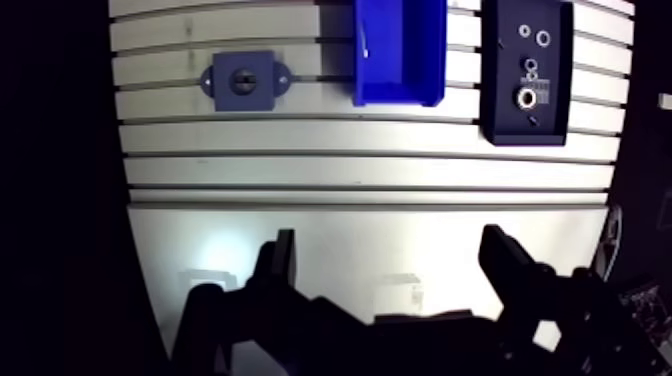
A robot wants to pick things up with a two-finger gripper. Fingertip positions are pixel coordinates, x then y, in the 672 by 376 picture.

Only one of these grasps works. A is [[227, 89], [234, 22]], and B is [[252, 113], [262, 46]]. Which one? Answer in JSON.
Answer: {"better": "B", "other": "finger_hits_object"}

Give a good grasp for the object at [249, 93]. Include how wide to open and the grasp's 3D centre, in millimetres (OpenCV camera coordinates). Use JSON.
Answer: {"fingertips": [[244, 46], [246, 114]], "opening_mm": 90, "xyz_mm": [-97, -142, 470]}

